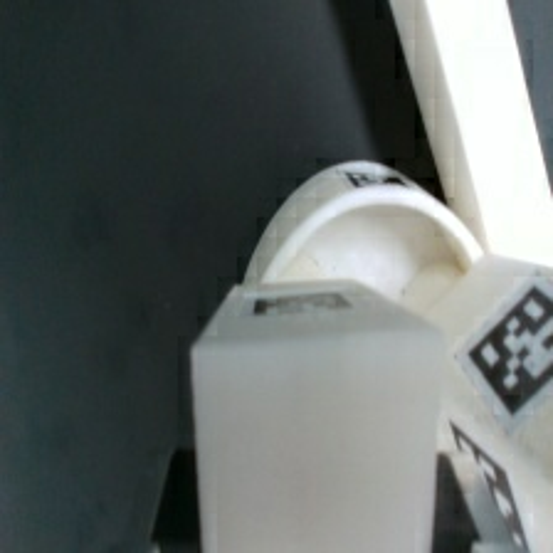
Prompt: What's the distance from my viewpoint to the spot at pixel (x=448, y=257) in cm?
Response: 14.0

Prompt: At what distance from the camera does the spot at pixel (x=6, y=455) appear in cm?
Response: 16.5

Prompt: What is the distance between the camera and the spot at pixel (x=408, y=285) in cm?
Response: 14.8

